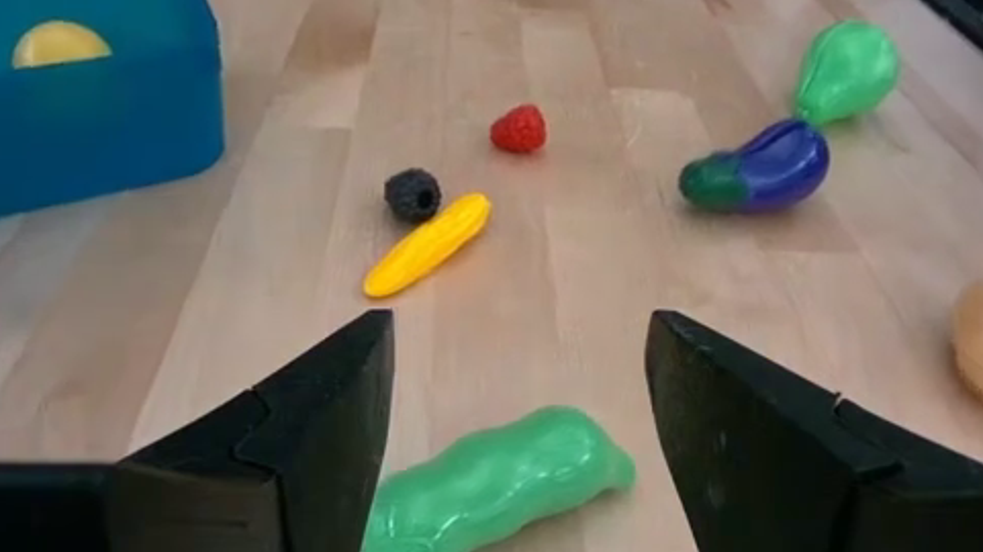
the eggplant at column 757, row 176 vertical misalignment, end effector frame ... down: 2.4 centimeters
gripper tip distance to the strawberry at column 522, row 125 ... 22.0 centimeters
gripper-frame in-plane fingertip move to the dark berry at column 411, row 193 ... left: 3.1 centimeters and down: 2.6 centimeters
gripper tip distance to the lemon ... 28.9 centimeters
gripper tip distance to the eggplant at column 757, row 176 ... 21.7 centimeters
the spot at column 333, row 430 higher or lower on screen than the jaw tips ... lower
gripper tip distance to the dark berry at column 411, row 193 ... 17.0 centimeters
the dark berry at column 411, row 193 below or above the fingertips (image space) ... above
